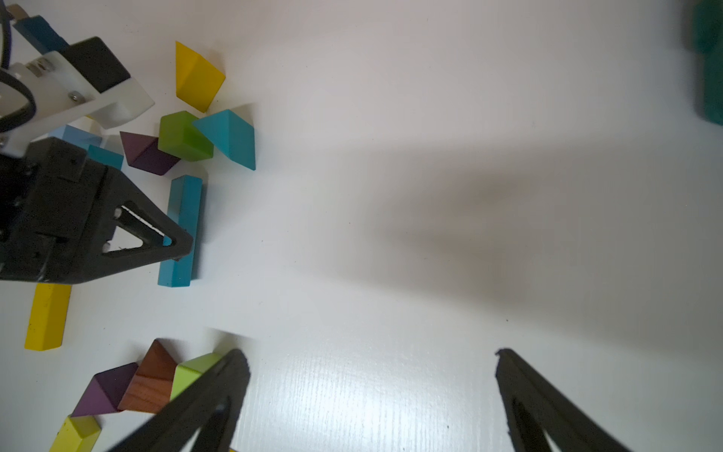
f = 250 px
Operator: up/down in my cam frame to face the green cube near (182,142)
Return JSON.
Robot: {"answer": "up"}
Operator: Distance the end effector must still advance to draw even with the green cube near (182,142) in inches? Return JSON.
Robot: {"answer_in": 6.2}
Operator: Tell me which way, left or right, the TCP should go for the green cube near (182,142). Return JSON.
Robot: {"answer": "left"}
